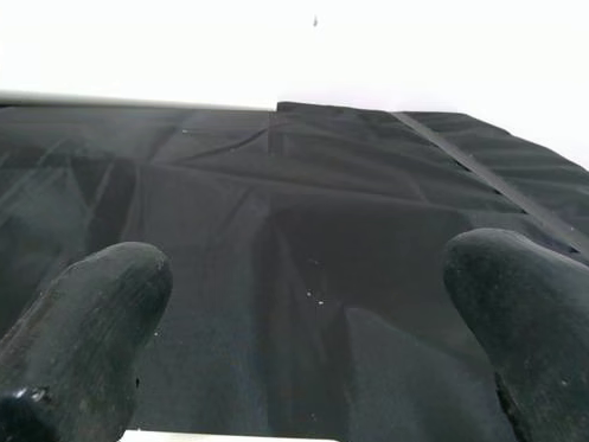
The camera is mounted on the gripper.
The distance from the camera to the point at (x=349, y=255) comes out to 29.8 centimetres.
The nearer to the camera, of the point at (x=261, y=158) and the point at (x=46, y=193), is the point at (x=46, y=193).
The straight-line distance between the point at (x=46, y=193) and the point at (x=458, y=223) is 29.1 centimetres.
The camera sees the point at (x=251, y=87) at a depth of 62.7 centimetres.
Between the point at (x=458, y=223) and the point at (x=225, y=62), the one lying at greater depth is the point at (x=225, y=62).
